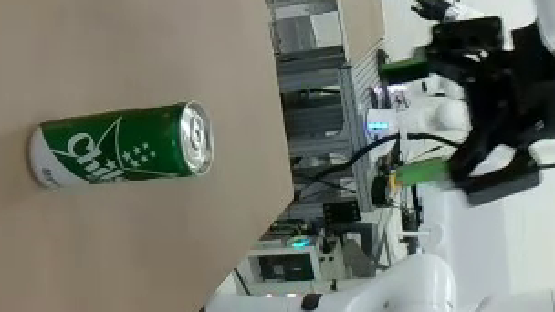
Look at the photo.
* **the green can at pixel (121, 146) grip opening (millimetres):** 49
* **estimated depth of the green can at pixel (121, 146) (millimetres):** 444
